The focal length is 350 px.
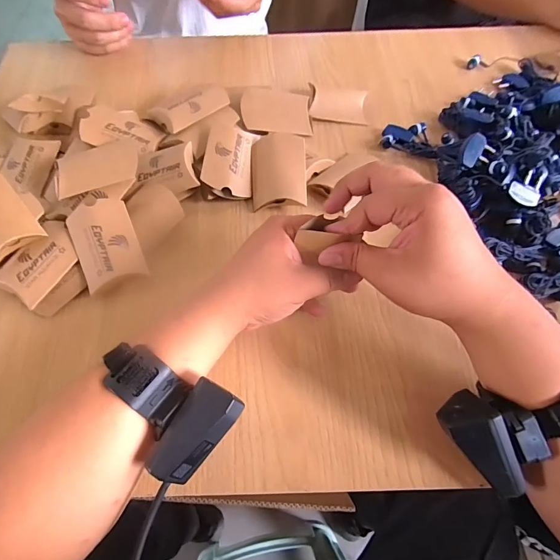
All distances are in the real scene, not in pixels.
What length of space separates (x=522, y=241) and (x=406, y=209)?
209 millimetres

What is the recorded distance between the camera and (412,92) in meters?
0.505

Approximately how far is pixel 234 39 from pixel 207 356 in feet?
1.680

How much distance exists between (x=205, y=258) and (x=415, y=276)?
201mm

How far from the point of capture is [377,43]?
546 mm

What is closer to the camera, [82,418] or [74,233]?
[82,418]

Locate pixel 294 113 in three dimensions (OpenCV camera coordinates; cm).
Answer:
(1.5, -19.5, 44.2)

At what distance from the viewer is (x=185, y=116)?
404 mm

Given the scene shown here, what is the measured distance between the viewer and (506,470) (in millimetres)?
224

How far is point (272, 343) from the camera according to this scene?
31.0 centimetres

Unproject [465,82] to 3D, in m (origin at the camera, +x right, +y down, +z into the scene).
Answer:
(0.243, -0.257, 0.515)

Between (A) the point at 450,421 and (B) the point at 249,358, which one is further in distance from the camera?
(B) the point at 249,358

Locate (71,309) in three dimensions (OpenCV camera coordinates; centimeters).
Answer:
(-20.1, 2.9, 31.7)

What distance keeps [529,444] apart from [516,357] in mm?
54

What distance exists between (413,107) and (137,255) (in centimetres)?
39.4

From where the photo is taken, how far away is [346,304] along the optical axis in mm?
334

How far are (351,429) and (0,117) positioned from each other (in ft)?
1.777

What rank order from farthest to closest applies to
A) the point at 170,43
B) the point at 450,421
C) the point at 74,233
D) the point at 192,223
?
the point at 170,43, the point at 192,223, the point at 74,233, the point at 450,421

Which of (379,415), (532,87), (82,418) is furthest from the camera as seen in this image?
(532,87)

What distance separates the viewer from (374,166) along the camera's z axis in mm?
266

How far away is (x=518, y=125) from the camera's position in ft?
1.380

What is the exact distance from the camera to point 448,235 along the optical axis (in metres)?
0.224

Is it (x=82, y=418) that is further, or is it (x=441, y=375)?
(x=441, y=375)
